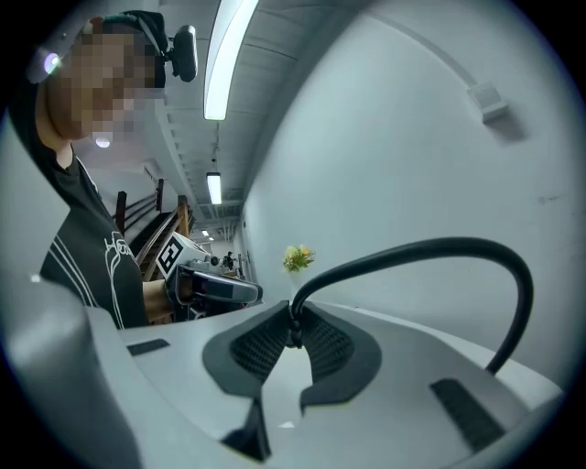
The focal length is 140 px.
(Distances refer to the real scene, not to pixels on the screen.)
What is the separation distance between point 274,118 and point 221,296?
165.6 cm

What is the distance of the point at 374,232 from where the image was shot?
19.63 inches

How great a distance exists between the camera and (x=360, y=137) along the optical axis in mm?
478

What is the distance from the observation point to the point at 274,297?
183.0 cm

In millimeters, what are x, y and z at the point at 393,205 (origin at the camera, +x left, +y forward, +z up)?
(-348, 420, 100)

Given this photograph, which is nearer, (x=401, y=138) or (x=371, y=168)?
(x=401, y=138)

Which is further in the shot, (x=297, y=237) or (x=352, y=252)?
(x=297, y=237)

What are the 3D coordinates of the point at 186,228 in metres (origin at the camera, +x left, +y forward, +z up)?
(1.988, 2.189, 0.104)

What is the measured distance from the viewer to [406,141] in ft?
1.079

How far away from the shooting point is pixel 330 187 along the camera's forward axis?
68.6cm

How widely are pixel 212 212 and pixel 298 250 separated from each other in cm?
378.7

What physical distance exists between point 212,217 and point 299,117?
3913 millimetres

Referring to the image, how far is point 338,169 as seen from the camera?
2.031ft

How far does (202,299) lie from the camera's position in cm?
17.4

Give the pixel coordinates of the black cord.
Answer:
[413,246]

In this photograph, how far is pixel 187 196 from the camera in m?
2.367

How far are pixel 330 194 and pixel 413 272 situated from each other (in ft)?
1.658

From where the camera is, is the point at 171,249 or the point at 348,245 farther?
the point at 348,245
